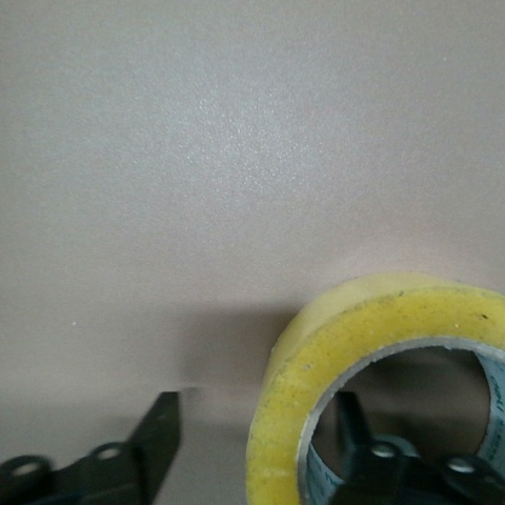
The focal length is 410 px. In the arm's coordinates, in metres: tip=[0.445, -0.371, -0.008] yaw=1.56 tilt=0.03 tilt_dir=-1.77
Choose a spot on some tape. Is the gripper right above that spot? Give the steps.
Tape: at (417, 316)
Going straight down, the gripper lands at: (257, 411)
Error right in the picture ≈ 0.049 m
Error up in the picture ≈ 0.049 m
Picture right, in the arm's axes = (cos(yaw), sin(yaw)) = (cos(1.56), sin(1.56)) = (0.011, 1.000)
Picture up, in the arm's axes = (-sin(yaw), cos(yaw)) = (-1.000, 0.011)
Move = error right × picture right + error up × picture up = 0.049 × (0.011, 1.000) + 0.049 × (-1.000, 0.011) = (-0.048, 0.050) m
Goal = tip + move = (0.445, -0.371) + (-0.048, 0.050) = (0.397, -0.321) m
Length of the move = √((-0.048)² + 0.050²) = 0.069 m
Lined up (within 0.02 m)? 0.069 ≥ 0.02, so no
